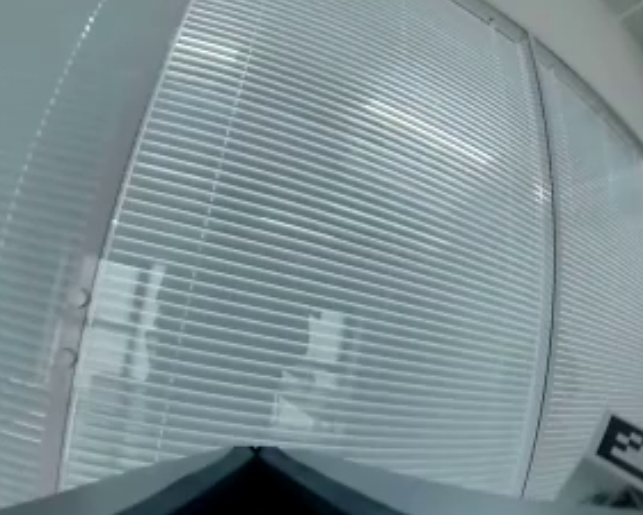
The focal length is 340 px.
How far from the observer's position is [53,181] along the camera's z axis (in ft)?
1.508

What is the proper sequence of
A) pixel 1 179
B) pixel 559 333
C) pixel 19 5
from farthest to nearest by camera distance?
pixel 559 333 > pixel 19 5 > pixel 1 179

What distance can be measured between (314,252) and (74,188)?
0.438 m

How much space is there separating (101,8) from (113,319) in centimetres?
64.5

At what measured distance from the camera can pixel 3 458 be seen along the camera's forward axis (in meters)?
0.345

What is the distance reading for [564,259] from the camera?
3.152 feet

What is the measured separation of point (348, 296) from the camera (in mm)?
651

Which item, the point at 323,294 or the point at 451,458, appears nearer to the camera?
the point at 323,294

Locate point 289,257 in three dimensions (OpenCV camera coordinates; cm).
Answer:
(-5.6, 0.0, 61.6)

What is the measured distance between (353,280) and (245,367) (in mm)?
258

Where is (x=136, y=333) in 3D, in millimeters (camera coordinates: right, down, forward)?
(-290, 120, 484)

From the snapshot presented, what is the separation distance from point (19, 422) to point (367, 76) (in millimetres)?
980

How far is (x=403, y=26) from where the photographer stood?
0.879 meters

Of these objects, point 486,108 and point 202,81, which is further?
point 486,108

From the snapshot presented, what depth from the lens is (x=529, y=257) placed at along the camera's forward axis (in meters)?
0.900

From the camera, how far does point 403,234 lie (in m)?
0.729

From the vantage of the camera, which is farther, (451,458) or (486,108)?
(486,108)

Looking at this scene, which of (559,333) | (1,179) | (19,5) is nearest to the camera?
(1,179)

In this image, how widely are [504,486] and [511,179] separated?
2.615ft

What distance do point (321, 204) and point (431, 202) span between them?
0.895 ft

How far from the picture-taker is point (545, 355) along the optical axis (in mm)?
872

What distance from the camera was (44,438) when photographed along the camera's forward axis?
38.1 centimetres

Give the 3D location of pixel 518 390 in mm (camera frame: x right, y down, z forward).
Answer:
(508, 323, 813)
